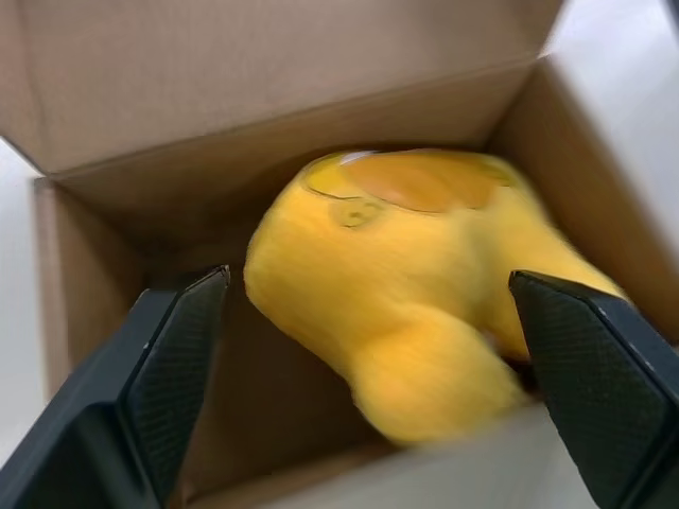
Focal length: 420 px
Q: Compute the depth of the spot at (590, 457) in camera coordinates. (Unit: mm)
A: Around 73 mm.
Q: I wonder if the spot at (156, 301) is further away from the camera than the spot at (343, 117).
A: Nope.
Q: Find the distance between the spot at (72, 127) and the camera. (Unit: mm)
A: Around 128 mm.
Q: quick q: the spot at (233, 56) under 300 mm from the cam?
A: Yep.
